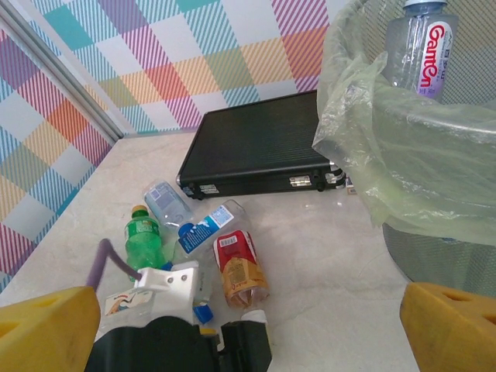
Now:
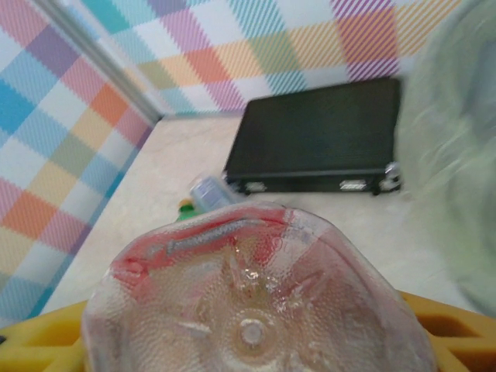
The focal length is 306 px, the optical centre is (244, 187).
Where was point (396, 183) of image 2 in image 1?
[339, 176]
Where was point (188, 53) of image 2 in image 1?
[149, 70]
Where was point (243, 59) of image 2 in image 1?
[201, 75]
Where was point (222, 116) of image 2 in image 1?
[181, 132]
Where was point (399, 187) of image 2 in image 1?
[342, 182]
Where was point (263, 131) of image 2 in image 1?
[217, 138]
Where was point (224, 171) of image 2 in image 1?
[178, 176]
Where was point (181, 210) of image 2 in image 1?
[134, 216]
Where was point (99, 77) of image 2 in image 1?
[59, 93]
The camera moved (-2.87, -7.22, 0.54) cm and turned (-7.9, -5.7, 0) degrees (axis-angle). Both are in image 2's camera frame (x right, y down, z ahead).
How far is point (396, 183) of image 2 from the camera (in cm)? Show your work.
Match in image 1: (339, 176)
Lens distortion: small
With the camera's turn undone = (339, 176) rotated by (7.9, 5.7, 0) degrees = (375, 132)
Parallax in y = 132 - 183 = -51 px
Pixels from centre = 132 - 187 = -55 px
Depth = (focal length * move down - pixels from centre * move ahead) / parallax = (306 * (-7.22) - (-55) * 0.54) / (-51) = (-2209.32 - (-29.7)) / (-51) = -2179.62 / (-51) = 42.7 cm
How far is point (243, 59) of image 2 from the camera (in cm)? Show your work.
Match in image 1: (201, 75)
Lens distortion: small
With the camera's turn undone = (201, 75) rotated by (7.9, 5.7, 0) degrees = (230, 26)
Parallax in y = 26 - 59 = -33 px
Pixels from centre = 26 - 187 = -161 px
Depth = (focal length * move down - pixels from centre * move ahead) / parallax = (306 * (-7.22) - (-161) * 0.54) / (-33) = (-2209.32 - (-86.94)) / (-33) = -2122.38 / (-33) = 64.3 cm
